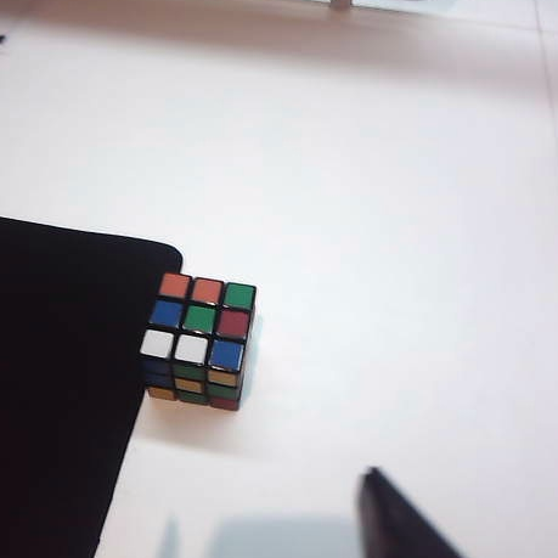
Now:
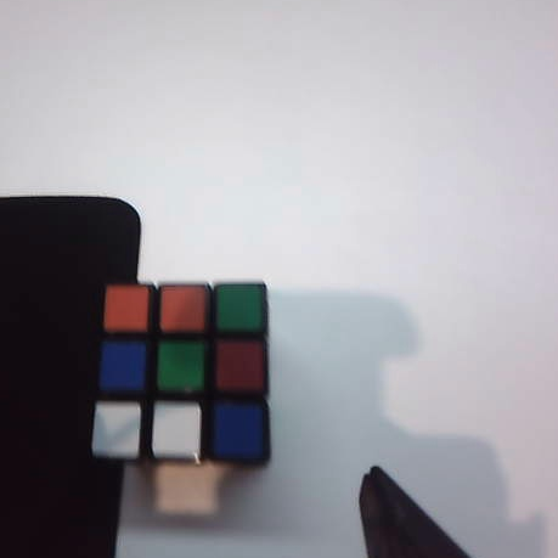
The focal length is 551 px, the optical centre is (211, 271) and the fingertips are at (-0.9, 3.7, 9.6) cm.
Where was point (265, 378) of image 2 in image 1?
[247, 332]
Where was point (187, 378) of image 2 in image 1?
[202, 324]
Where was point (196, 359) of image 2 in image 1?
[209, 316]
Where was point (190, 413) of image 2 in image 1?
[201, 342]
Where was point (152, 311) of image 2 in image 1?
[189, 288]
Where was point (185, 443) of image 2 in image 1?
[195, 356]
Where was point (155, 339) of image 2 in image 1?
[187, 303]
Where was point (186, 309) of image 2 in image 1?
[209, 290]
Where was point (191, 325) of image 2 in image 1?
[210, 298]
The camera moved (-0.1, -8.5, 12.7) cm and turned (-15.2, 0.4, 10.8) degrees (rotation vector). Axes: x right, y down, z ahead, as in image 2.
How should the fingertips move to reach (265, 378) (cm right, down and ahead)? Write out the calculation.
Match in image 1: (247, 332)
Lens distortion: small
Corrected for the turn = (247, 332) rotated by (15.2, -0.4, -10.8) degrees = (240, 178)
Parallax in y = 178 - 378 = -200 px
Pixels from centre = 178 - 271 = -93 px
Depth = (focal length * move down - pixels from centre * move ahead) / parallax = (551 * (-8.5) - (-93) * 12.7) / (-200) = (-4683.5 - (-1181.1)) / (-200) = -3502.4 / (-200) = 17.5 cm
Right of the camera = (x - centre x) * depth / focal length = (265 - 211) * 17.5 / 551 = 1.7 cm
Down from the camera = (y - centre y) * depth / focal length = (378 - 271) * 17.5 / 551 = 3.4 cm
Offset = (right, down, depth) - fingertips = (1.7, 3.4, 17.5) - (-0.9, 3.7, 9.6) = (2.6, -0.3, 7.9) cm
Is that point where the fingertips would close? no
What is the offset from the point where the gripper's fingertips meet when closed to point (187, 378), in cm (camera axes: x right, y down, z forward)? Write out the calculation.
Match in image 1: (202, 324)
Lens distortion: small
Corrected for the turn = (202, 324) rotated by (15.2, -0.4, -10.8) degrees = (194, 179)
Parallax in y = 179 - 378 = -199 px
Pixels from centre = 179 - 271 = -92 px
Depth = (focal length * move down - pixels from centre * move ahead) / parallax = (551 * (-8.5) - (-92) * 12.7) / (-199) = (-4683.5 - (-1168.4)) / (-199) = -3515.1 / (-199) = 17.7 cm
Right of the camera = (x - centre x) * depth / focal length = (187 - 211) * 17.7 / 551 = -0.8 cm
Down from the camera = (y - centre y) * depth / focal length = (378 - 271) * 17.7 / 551 = 3.4 cm
Offset = (right, down, depth) - fingertips = (-0.8, 3.4, 17.7) - (-0.9, 3.7, 9.6) = (0.1, -0.3, 8.1) cm
Is that point where the fingertips would close? no
